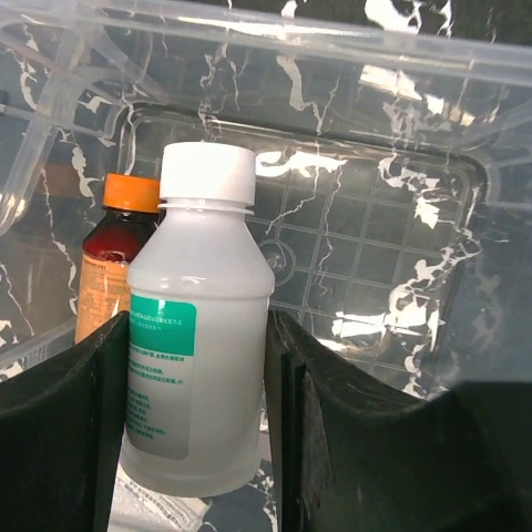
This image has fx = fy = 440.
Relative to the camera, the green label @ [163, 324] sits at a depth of 12 cm.
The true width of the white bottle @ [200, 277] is 4 cm.
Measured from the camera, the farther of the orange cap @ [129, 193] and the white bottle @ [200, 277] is the orange cap.
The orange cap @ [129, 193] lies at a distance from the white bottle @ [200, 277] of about 11 cm.
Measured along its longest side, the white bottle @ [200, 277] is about 10 cm.
